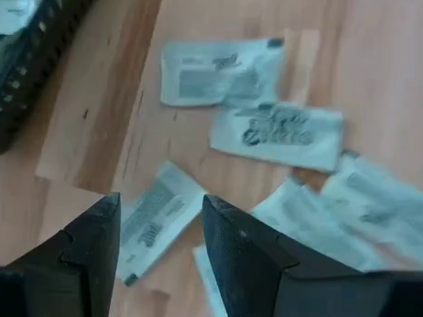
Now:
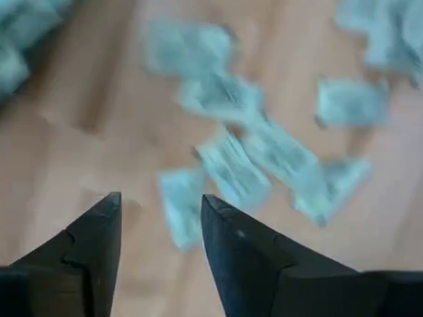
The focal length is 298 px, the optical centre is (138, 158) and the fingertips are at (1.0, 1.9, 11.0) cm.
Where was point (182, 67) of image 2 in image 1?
[215, 97]
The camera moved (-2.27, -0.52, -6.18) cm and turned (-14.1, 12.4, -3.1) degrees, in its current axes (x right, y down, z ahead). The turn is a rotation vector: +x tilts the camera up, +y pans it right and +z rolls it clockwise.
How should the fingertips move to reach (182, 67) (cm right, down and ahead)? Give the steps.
In image 1: (215, 97)
Lens distortion: small
With the camera's turn undone = (215, 97) rotated by (14.1, -12.4, 3.1) degrees = (157, 21)
Disparity in y = 21 - 67 = -46 px
Pixels from centre = 21 - 158 = -137 px
Depth = (focal length * move down - pixels from centre * move ahead) / disparity = (298 * (-0.52) - (-137) * (-6.18)) / (-46) = (-154.96 - 846.66) / (-46) = -1001.62 / (-46) = 21.8 cm
Right of the camera = (x - centre x) * depth / focal length = (182 - 138) * 21.8 / 298 = 3.2 cm
Down from the camera = (y - centre y) * depth / focal length = (67 - 158) * 21.8 / 298 = -6.7 cm
From the fingertips = (right, down, depth) - fingertips = (3.2, -6.7, 21.8) - (1.0, 1.9, 11.0) = (2.2, -8.6, 10.8) cm
Would the fingertips close on that exact spot? no
